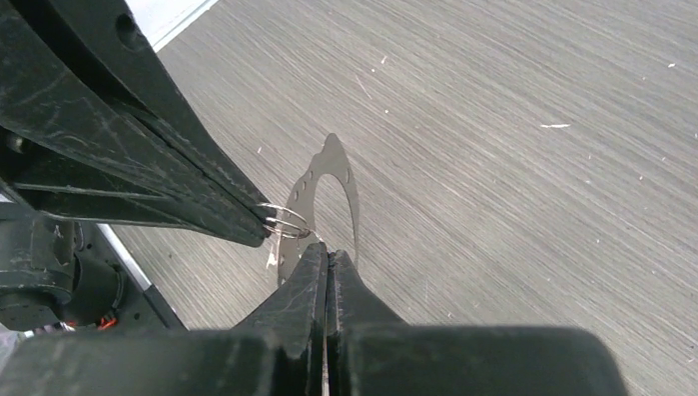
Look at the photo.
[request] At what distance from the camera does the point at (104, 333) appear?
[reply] 0.034 meters.
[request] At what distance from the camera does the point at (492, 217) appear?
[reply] 0.384 meters.
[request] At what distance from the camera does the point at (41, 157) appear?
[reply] 0.129 meters.
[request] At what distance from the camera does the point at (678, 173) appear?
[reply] 0.372 meters.
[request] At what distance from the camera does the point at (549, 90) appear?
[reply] 0.426 meters.
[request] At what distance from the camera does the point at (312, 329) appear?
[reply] 0.079 meters.
